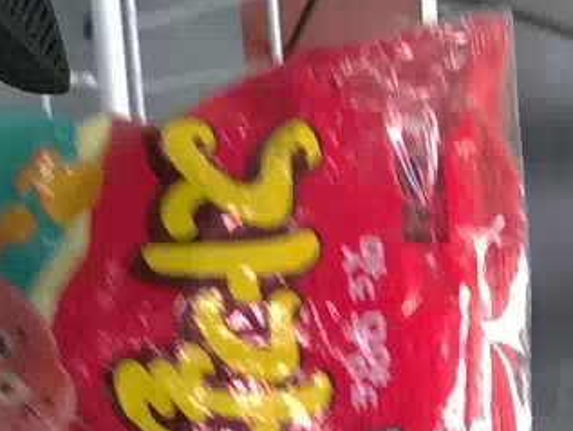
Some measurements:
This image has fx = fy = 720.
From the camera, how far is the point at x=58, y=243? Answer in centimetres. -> About 19.7 centimetres
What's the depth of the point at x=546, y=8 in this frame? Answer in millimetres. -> About 1174 millimetres
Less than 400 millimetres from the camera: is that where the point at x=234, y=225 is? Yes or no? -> Yes
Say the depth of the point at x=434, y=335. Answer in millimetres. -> About 184 millimetres
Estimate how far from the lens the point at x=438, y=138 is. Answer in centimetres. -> About 19.5 centimetres
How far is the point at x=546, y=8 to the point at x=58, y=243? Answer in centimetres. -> About 115.0 centimetres
